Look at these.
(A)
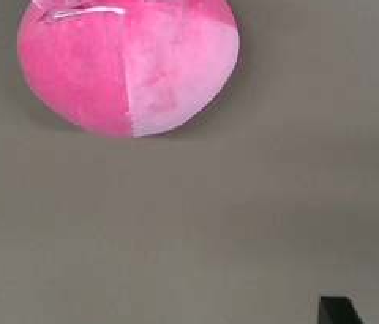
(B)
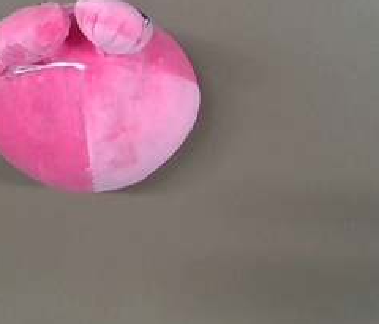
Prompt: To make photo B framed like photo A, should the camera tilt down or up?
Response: down

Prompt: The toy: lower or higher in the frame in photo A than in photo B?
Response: higher

